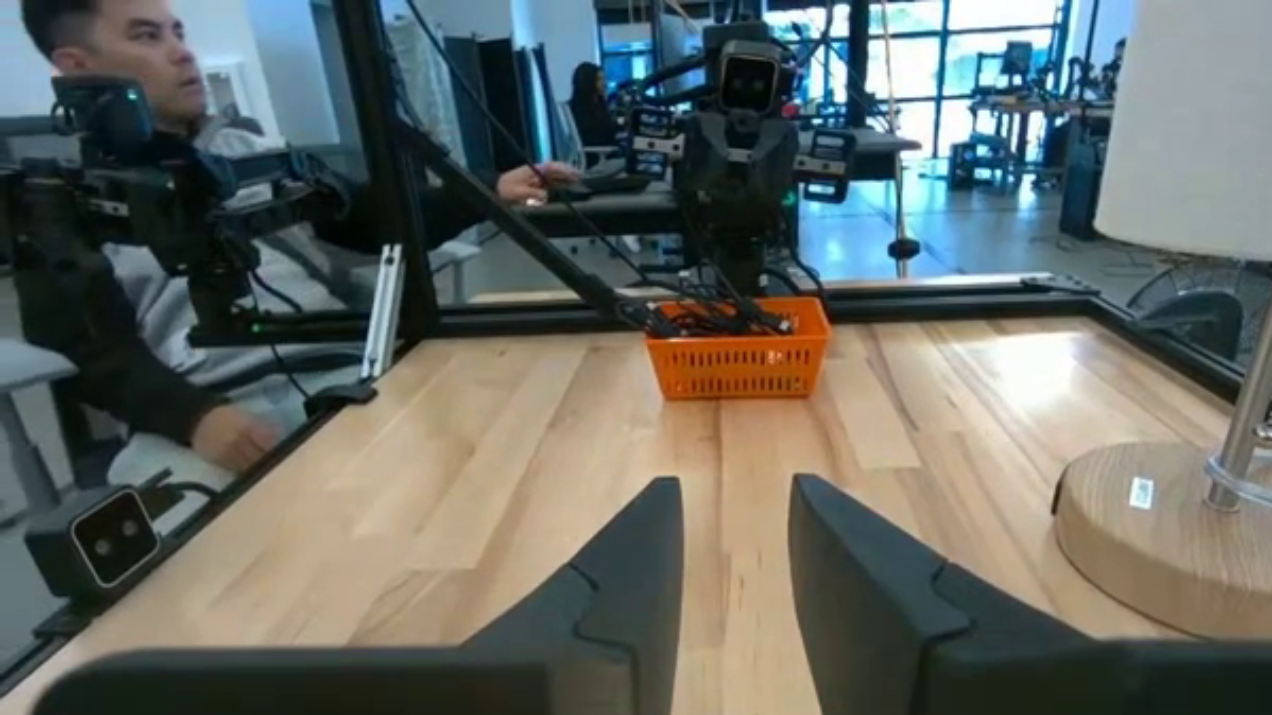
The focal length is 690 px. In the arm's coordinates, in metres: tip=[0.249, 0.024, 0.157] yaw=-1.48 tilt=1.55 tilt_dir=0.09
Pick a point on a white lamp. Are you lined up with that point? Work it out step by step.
White lamp: at (1234, 145)
Spot straight below the gripper: below the image
Error right in the image ≈ 0.194 m
Error up in the image ≈ 0.166 m
Image right, in the arm's axes = (cos(yaw), sin(yaw)) = (cos(-1.48), sin(-1.48)) = (0.091, -0.996)
Image up, in the arm's axes = (-sin(yaw), cos(yaw)) = (0.996, 0.091)
Move = error right · image right + error up · image up = 0.194 · (0.091, -0.996) + 0.166 · (0.996, 0.091) = (0.183, -0.178) m
New position = tip + move = (0.249, 0.024) + (0.183, -0.178) = (0.432, -0.154) m
Length of the move = √(0.183² + (-0.178)²) = 0.255 m
Lined up (within 0.02 m)? 0.255 ≥ 0.02, so no
